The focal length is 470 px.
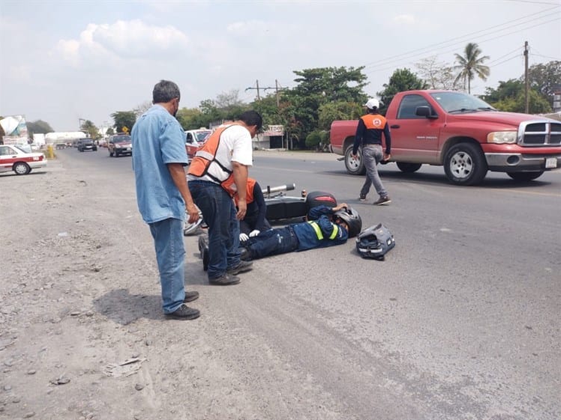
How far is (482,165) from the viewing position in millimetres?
9625

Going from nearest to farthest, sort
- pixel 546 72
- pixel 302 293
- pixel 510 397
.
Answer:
1. pixel 510 397
2. pixel 302 293
3. pixel 546 72

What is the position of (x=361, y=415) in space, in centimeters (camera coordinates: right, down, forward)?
(43, 109, 250)

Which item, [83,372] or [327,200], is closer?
[83,372]

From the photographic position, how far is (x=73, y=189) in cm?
1450

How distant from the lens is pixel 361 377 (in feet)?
9.34

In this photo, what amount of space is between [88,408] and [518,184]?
975 cm

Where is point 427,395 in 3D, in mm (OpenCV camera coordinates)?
(830, 1052, 2658)

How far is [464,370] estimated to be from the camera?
2.90m

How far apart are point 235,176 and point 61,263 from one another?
117 inches

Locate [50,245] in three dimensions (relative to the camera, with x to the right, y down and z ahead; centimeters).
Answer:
(-338, 53, 690)

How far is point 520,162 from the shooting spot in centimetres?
923

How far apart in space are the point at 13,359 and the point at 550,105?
197ft

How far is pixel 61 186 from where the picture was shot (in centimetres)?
1561

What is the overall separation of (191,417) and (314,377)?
0.77 meters

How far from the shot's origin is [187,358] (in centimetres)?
319

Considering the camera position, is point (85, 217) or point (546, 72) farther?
point (546, 72)

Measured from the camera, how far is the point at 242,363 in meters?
3.09

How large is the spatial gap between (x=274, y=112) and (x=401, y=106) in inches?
1511

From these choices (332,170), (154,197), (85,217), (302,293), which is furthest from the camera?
(332,170)

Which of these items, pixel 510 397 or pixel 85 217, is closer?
pixel 510 397

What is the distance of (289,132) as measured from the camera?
45.7 metres

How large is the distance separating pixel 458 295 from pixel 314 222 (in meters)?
2.23
